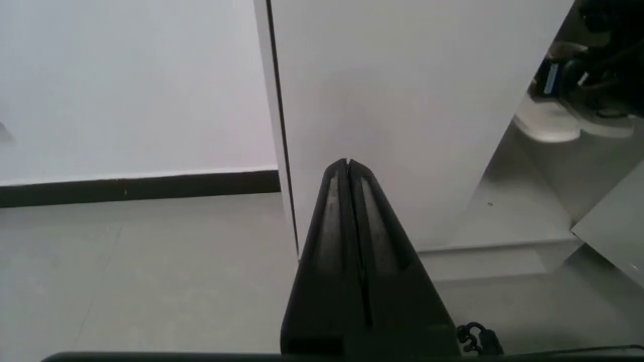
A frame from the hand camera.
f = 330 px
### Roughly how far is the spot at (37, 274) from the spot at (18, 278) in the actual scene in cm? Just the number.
3.1

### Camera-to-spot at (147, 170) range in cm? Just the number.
61.9

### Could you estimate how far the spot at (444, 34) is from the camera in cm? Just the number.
23.3

